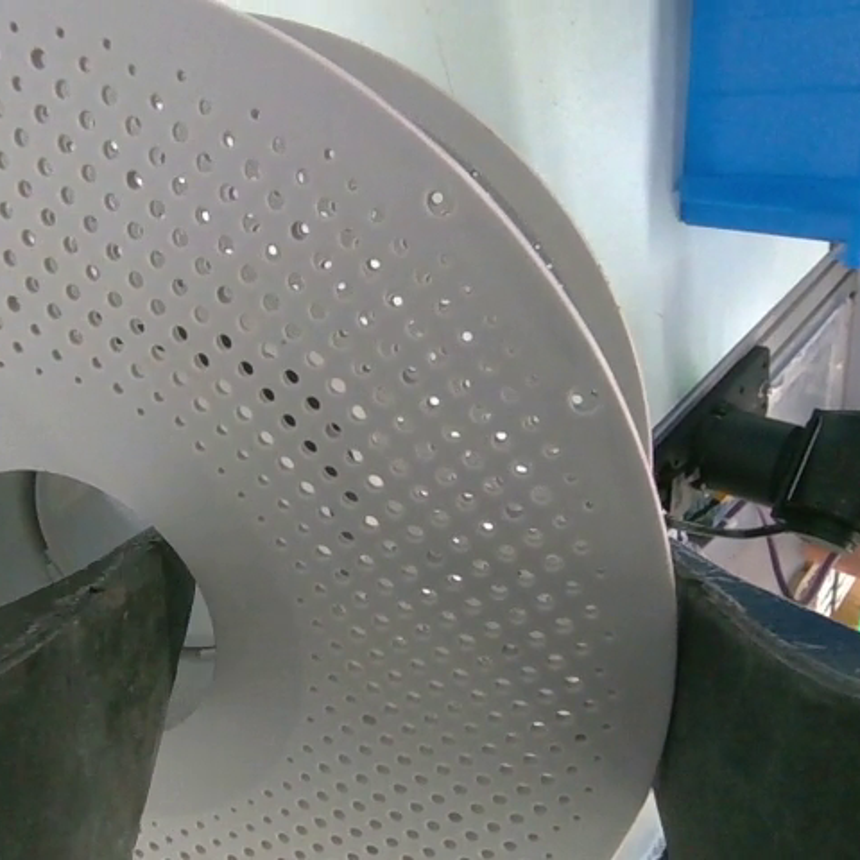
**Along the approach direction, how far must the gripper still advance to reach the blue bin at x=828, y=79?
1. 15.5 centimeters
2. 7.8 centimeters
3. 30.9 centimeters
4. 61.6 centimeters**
3.

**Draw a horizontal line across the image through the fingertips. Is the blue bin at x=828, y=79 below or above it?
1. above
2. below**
1.

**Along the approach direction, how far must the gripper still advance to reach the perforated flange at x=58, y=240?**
0.6 centimeters

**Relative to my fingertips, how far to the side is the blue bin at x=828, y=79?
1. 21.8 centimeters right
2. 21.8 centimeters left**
1.

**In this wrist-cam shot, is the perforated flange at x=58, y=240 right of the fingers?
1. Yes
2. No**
2.

